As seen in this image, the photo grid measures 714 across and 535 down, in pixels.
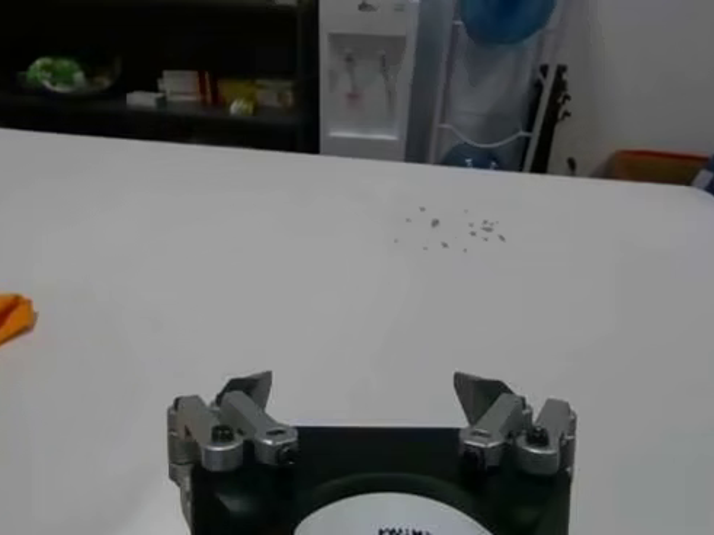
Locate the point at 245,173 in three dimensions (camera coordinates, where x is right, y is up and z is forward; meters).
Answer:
(-0.140, 0.117, 0.597)

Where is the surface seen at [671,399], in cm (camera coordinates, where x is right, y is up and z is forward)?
(21.6, -9.1, 33.5)

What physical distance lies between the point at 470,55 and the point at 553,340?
1631 millimetres

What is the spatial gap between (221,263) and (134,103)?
5.375 feet

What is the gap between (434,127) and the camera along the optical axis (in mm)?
1782

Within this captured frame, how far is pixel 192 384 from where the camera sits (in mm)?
326

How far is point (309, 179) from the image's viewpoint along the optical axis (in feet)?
1.942

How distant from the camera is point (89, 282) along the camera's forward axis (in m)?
0.412

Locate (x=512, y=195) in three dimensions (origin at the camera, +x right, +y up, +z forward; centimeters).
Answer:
(18.3, 8.5, 57.4)

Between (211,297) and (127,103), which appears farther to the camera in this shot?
(127,103)

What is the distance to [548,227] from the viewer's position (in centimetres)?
51.7

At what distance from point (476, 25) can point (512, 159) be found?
1.697 feet

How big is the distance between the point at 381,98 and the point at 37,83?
130.1 centimetres

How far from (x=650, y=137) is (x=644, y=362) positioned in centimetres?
182.6

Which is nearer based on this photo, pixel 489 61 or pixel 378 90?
pixel 378 90

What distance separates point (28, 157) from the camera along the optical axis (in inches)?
24.28

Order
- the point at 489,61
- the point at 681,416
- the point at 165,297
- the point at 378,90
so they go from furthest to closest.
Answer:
the point at 489,61 → the point at 378,90 → the point at 165,297 → the point at 681,416

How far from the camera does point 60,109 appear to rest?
1771mm

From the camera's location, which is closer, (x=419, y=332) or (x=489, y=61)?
(x=419, y=332)

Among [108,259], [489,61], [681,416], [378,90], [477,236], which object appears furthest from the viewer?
[489,61]

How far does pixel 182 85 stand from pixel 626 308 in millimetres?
1837

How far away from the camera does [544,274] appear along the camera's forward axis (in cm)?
45.0

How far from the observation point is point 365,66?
150.2 centimetres
